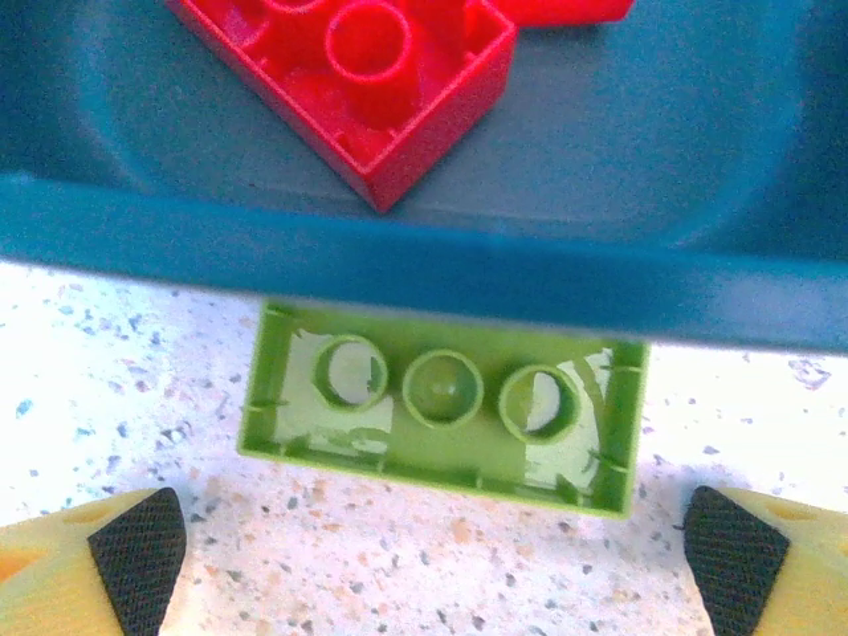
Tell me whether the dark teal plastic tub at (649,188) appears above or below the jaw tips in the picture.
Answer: In the picture, the dark teal plastic tub at (649,188) is above the jaw tips.
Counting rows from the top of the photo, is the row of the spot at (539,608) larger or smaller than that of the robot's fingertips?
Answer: The row number is larger for the spot at (539,608).
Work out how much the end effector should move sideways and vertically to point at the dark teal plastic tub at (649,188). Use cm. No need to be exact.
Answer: Jog 4 cm right and 5 cm up.
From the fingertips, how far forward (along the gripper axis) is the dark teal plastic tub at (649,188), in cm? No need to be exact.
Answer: Approximately 3 cm.
